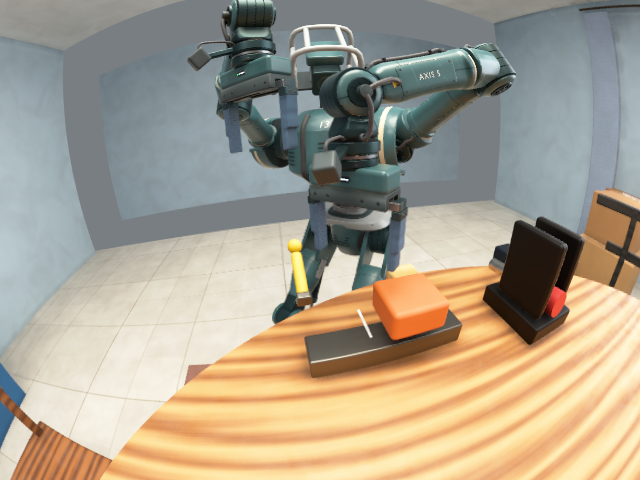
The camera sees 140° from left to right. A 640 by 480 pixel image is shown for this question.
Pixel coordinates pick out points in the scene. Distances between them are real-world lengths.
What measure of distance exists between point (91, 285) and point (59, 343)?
3.111 ft

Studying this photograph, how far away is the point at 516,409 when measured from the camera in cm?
24.2

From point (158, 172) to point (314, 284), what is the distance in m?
4.458

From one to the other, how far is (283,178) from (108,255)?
3.153 m

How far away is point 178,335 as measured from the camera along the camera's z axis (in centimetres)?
147.0

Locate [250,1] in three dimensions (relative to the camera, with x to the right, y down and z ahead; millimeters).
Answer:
(-96, -331, 246)

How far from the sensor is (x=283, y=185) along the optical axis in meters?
4.611

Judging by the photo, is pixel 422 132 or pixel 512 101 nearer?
pixel 422 132

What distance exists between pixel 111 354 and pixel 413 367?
186.7 cm

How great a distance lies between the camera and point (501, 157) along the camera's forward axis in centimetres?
327.4

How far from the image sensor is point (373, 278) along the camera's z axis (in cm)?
84.8

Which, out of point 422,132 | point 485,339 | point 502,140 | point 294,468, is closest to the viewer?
point 294,468

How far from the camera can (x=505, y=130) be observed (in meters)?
3.041

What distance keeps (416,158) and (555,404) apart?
17.144ft

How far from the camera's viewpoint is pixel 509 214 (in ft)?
10.134

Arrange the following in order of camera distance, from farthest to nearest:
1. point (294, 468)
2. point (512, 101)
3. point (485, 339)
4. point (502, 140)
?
point (502, 140) → point (512, 101) → point (485, 339) → point (294, 468)

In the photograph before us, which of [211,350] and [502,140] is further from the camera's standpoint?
[502,140]

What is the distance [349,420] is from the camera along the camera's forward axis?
287 millimetres

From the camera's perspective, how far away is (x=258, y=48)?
280 mm

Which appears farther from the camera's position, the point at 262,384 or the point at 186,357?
the point at 186,357

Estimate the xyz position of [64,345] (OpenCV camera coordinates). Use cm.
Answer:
(-199.1, 82.2, 121.4)

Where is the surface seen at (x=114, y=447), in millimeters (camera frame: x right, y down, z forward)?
(-982, 992, 680)

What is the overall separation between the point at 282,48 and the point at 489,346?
4.834 m
